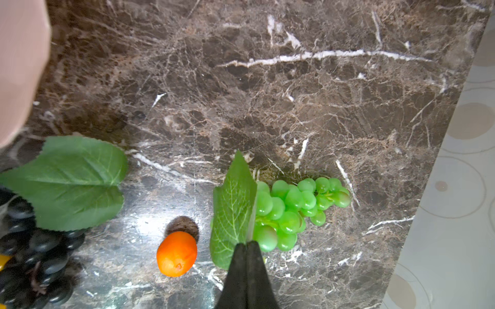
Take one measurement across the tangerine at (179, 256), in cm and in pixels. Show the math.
Actual size ≈ 4.1 cm
Edge pixels: (162, 242), (191, 266)
Size in pixels = sqrt((191 - 162)^2 + (266 - 242)^2) = 38 px
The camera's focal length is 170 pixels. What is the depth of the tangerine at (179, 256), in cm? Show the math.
Distance = focal length * actual size / size in pixels = 170 * 4.1 / 38 = 18.3 cm
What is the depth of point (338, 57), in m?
0.20
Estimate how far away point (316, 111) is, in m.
0.21
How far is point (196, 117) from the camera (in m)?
0.19
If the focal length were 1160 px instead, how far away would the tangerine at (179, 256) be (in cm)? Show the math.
Distance = focal length * actual size / size in pixels = 1160 * 4.1 / 38 = 125.2 cm
